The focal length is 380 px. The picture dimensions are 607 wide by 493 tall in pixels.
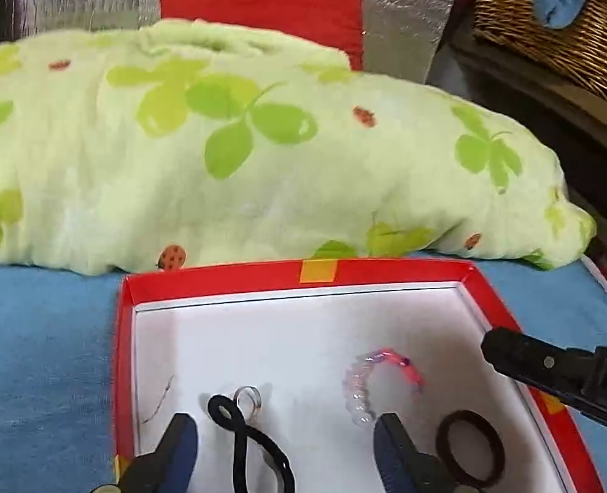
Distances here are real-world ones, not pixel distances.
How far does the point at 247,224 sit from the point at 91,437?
175 millimetres

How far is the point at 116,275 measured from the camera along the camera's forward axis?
247 mm

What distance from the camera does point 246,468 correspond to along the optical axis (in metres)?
0.156

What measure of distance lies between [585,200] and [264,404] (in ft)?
2.838

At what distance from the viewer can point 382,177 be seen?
0.273 m

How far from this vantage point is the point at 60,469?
0.441 ft

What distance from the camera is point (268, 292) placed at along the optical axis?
24.8cm

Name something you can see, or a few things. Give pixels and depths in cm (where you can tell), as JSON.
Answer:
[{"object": "green leaf-print pillow", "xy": [222, 150], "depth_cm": 24.0}, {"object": "wicker basket", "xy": [583, 26]}, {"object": "pink-and-white bead bracelet", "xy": [368, 385]}, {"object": "brown ring", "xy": [469, 447]}, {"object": "white floor", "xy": [293, 344], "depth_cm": 22.2}, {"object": "red cushion", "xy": [265, 8], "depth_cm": 64.4}]

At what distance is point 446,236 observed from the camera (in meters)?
0.313

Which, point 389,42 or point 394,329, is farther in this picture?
point 389,42

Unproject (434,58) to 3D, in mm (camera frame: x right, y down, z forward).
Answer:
(342, -510, 866)

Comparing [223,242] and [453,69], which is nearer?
[223,242]

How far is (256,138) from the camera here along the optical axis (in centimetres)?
24.5

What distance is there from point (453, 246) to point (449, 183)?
0.063 m

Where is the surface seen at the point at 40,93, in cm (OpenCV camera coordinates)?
(-18.9, -12.7, 21.5)

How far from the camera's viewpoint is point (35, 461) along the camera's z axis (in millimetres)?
133

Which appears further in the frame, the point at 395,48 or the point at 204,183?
the point at 395,48

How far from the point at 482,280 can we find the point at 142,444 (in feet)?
0.888
